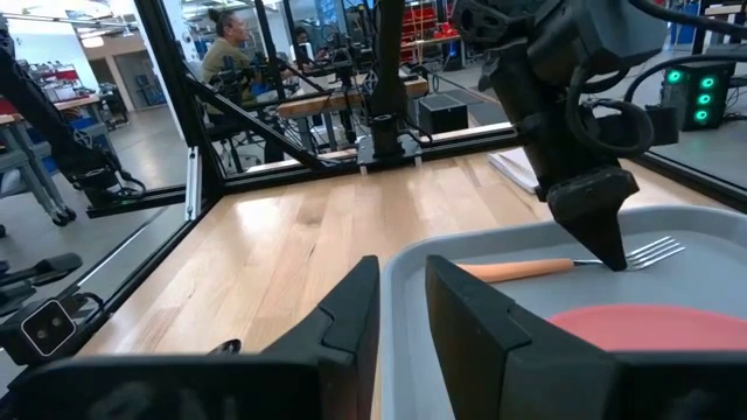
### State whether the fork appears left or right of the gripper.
Right

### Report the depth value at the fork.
14.1 inches

